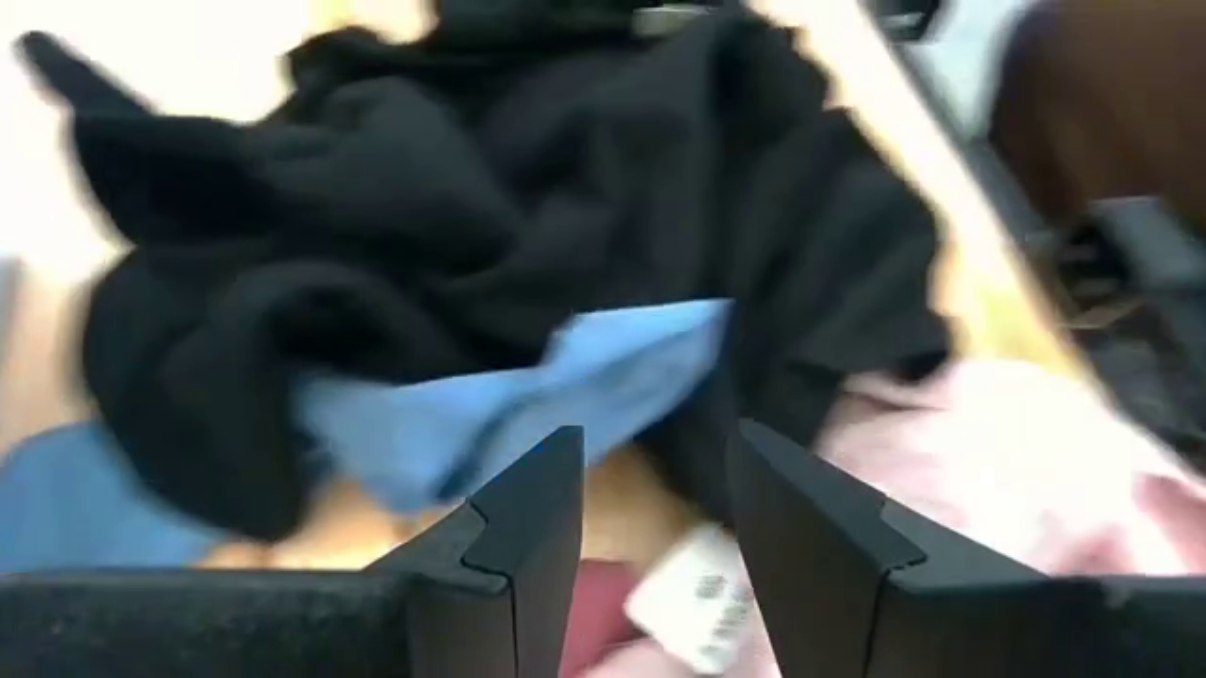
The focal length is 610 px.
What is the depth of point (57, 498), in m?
0.241
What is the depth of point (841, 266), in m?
0.275
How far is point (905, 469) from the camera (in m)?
0.216
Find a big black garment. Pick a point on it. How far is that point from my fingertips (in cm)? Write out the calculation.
Where the fingertips would meet: at (664, 452), depth ≈ 11.0 cm
Big black garment: at (530, 170), depth ≈ 22.9 cm
Ahead = object depth - fingertip depth = 22.9 - 11.0 = 11.9 cm
Right of the fingertips ≈ -3.9 cm
Down from the fingertips ≈ -8.5 cm
Total distance = √(ahead² + right² + down²) = √(11.9² + (-3.9)² + (-8.5)²) = 15.1 cm
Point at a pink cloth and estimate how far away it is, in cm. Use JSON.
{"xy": [994, 445], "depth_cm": 21.2}
